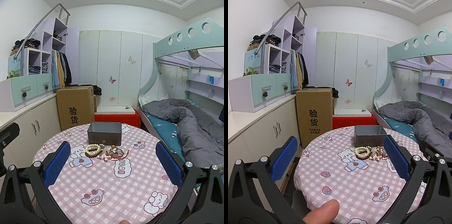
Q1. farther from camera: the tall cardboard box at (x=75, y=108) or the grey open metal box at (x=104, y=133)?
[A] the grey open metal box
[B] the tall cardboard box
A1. B

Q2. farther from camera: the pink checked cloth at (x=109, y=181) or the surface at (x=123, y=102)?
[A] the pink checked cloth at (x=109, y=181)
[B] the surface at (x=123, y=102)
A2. B

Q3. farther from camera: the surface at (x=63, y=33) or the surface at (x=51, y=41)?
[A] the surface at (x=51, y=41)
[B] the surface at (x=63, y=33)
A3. B

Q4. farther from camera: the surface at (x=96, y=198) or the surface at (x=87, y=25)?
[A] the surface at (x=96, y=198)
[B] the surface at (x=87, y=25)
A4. B

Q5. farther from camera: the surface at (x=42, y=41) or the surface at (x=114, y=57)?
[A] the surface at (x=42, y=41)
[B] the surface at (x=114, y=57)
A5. B

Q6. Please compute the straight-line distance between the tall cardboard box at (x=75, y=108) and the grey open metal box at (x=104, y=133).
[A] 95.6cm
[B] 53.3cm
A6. A

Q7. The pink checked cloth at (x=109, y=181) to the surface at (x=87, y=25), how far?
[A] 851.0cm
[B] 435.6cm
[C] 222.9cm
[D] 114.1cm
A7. C

